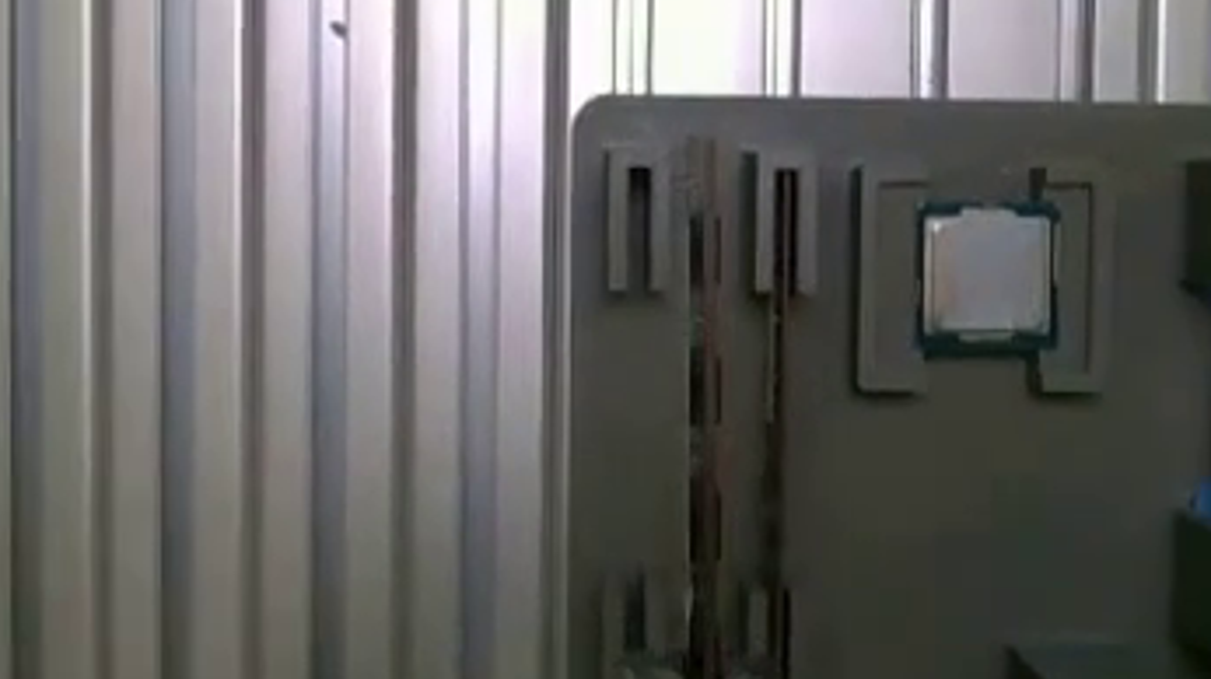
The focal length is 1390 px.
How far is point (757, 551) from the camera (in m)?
0.356
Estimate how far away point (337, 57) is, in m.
0.361
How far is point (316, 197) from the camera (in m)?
0.362
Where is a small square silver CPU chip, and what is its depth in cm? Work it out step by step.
Position in the image: (992, 253)
Endpoints: (988, 208), (988, 351)
Apparent size = 351 - 208 = 143 px
Physical size: about 3.6 cm
Depth = focal length * physical size / apparent size = 1390 * 3.6 / 143 = 35.0 cm
